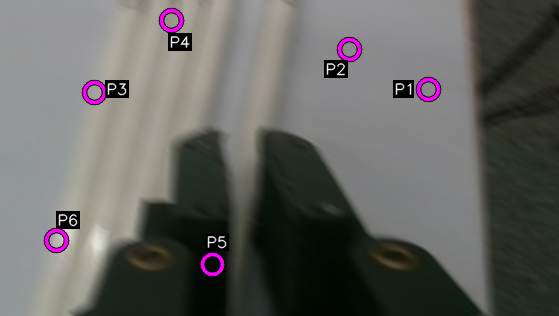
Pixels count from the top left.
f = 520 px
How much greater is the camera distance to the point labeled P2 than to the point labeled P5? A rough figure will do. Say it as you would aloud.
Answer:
Sixty-three millimetres.
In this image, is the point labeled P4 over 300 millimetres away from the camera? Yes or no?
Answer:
No.
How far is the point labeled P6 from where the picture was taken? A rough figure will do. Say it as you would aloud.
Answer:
One hundred five millimetres.
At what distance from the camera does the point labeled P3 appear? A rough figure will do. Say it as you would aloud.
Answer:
One hundred twenty-two millimetres.
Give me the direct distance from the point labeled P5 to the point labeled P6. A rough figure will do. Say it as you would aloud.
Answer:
Forty-eight millimetres.
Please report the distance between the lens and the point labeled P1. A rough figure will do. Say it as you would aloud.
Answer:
One hundred thirty-four millimetres.
